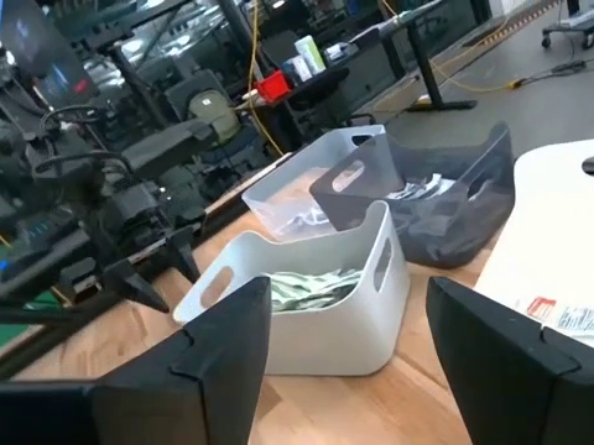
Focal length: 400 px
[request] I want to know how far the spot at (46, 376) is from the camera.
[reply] 60.0 cm
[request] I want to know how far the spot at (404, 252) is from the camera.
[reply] 40.2 cm
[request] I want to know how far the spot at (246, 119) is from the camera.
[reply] 341.9 cm
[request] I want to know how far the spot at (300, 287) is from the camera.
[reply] 38.2 cm
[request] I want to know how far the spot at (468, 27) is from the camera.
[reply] 485.6 cm
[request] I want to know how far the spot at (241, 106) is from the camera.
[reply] 311.6 cm
